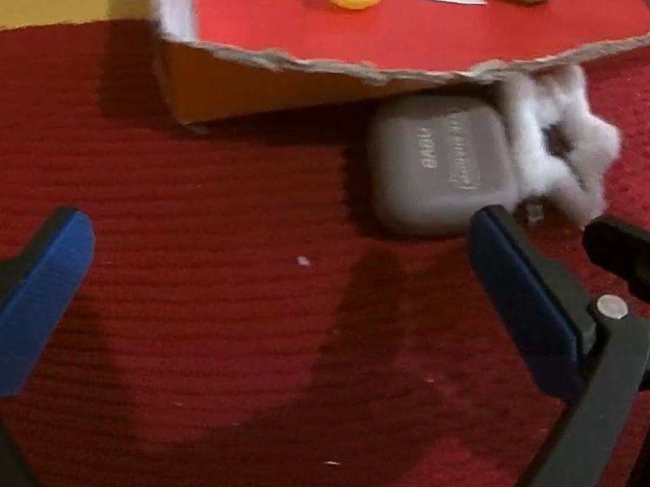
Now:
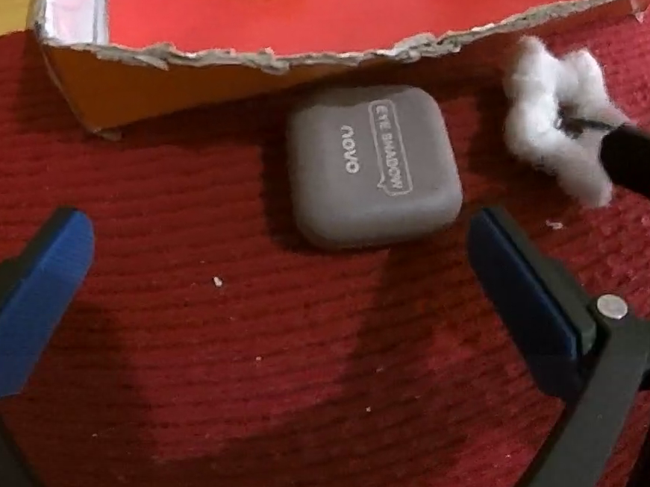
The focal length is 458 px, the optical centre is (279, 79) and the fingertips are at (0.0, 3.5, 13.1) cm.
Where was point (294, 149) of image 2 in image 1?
[375, 147]
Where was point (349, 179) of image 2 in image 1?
[425, 174]
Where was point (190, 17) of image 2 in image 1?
[276, 25]
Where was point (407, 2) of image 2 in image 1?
[471, 29]
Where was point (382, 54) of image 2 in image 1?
[463, 75]
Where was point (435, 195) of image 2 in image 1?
[498, 191]
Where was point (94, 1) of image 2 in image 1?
[182, 0]
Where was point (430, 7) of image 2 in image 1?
[491, 35]
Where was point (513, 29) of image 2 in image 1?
[567, 62]
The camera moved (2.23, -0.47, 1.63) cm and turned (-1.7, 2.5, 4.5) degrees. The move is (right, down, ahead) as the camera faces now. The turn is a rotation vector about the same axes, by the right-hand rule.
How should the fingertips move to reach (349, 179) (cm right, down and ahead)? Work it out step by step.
Match in image 1: (425, 174)
Lens distortion: too large to triangulate
Depth ≈ 11.9 cm
Right of the camera = (x - centre x) × depth / focal length = (349 - 279) × 11.9 / 458 = 1.8 cm
Down from the camera = (y - centre y) × depth / focal length = (179 - 79) × 11.9 / 458 = 2.6 cm
Offset = (right, down, depth) - fingertips = (1.8, 2.6, 11.9) - (0.0, 3.5, 13.1) = (1.8, -0.9, -1.2) cm
Between the fingers? maybe
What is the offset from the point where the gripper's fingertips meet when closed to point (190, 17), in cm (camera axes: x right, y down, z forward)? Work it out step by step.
Match in image 1: (276, 25)
Lens distortion: small
With the camera's turn undone = (276, 25) rotated by (1.7, -2.5, -4.5) degrees = (251, 12)
Shift in x = 251 - 190 = 61 px
Pixels from centre = 251 - 279 = -28 px
Depth = (focal length × move right - pixels from centre × move ahead) / shift = (458 × 2.23 - (-28) × 1.63) / 61 = (1021.34 - (-45.64)) / 61 = 1066.98 / 61 = 17.5 cm
Right of the camera = (x - centre x) × depth / focal length = (190 - 279) × 17.5 / 458 = -3.4 cm
Down from the camera = (y - centre y) × depth / focal length = (17 - 79) × 17.5 / 458 = -2.4 cm
Offset = (right, down, depth) - fingertips = (-3.4, -2.4, 17.5) - (0.0, 3.5, 13.1) = (-3.4, -5.9, 4.4) cm
Between the fingers? no
